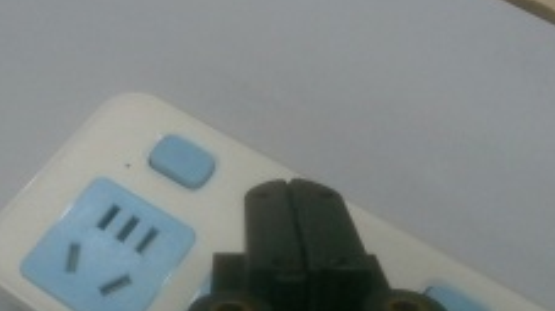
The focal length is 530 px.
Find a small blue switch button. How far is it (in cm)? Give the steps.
Location: (179, 162)
Endpoints: (154, 144), (209, 176)
Size in the image = √((209 − 154)² + (176 − 144)²) = 64 px
Actual size ≈ 1.9 cm
Depth = focal length × actual size ÷ size in the image = 530 × 1.9 ÷ 64 = 15.7 cm
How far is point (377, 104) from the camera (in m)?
0.207
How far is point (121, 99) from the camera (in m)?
0.164
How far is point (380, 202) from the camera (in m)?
0.187
